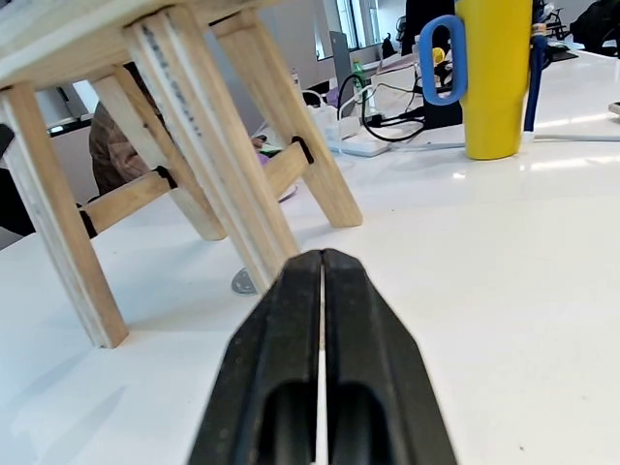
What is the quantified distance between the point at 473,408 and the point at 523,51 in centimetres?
39.1

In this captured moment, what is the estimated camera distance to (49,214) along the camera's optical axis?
0.217m

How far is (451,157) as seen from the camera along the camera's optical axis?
0.450 m

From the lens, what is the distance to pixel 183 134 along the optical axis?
0.552 ft

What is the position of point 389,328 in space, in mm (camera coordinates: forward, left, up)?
(65, -17, -18)

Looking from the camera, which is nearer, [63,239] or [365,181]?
[63,239]

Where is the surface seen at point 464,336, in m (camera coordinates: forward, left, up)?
(0.187, -0.095, -0.057)

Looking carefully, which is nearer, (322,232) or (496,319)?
(496,319)

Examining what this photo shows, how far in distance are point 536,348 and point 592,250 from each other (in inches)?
4.39

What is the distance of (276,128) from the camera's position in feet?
0.888

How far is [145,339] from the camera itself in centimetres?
26.6

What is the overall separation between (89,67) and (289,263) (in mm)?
250

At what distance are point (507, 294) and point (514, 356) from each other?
0.052 meters

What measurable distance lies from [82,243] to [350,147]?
0.479 m

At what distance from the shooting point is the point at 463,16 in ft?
1.111

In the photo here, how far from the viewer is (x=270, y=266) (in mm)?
194

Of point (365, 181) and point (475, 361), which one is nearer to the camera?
point (475, 361)

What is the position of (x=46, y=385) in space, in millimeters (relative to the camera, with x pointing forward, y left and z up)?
(246, 227, -117)

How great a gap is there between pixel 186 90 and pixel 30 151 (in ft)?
0.452

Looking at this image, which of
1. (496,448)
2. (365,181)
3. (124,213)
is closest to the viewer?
(496,448)

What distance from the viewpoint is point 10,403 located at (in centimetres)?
23.8

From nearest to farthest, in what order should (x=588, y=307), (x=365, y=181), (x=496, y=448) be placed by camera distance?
(x=496, y=448), (x=588, y=307), (x=365, y=181)

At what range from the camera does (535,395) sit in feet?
0.482
